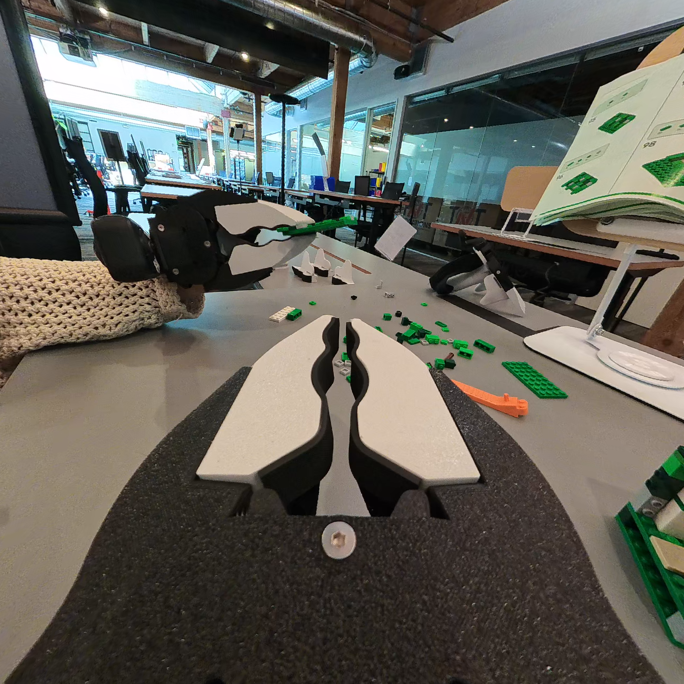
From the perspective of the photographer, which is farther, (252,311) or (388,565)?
(252,311)

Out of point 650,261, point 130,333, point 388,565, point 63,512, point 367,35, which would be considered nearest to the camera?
point 388,565

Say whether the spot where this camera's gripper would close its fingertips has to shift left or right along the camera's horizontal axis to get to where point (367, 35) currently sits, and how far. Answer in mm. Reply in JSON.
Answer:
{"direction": "right", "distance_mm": 351}

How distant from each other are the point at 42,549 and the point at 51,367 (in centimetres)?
17.9

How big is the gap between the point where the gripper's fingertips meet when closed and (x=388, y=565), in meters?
0.108

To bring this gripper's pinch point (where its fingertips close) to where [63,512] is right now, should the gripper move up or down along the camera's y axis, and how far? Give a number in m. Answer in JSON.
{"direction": "down", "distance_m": 0.099}

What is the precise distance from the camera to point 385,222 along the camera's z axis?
144.72 inches

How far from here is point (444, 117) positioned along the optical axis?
14.464ft

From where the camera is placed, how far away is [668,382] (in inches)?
13.04

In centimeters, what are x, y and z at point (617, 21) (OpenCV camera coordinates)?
(254.1, -295.9, 265.0)

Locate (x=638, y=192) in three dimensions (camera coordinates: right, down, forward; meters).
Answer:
(0.297, -0.150, 0.287)

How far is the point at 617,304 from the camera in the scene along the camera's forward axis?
1.544 m

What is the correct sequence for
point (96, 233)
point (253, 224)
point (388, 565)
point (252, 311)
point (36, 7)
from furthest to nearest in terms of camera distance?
point (36, 7) → point (252, 311) → point (253, 224) → point (96, 233) → point (388, 565)

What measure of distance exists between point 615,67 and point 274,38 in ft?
13.292

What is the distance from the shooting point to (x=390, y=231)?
3.318m

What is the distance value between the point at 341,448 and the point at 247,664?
175mm

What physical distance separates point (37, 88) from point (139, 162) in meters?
3.823

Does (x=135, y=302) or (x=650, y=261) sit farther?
(x=650, y=261)

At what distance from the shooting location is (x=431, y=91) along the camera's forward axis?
4483 mm

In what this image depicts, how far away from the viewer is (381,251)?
11.125 ft

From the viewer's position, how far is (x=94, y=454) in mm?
183

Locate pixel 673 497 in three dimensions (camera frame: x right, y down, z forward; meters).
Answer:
(0.182, 0.085, 0.157)

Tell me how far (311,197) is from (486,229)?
2.699 m

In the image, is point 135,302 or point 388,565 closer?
point 388,565

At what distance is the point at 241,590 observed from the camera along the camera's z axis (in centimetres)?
4.4

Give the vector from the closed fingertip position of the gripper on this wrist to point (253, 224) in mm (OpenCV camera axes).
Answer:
(-84, -101, 129)

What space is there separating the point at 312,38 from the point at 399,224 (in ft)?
10.750
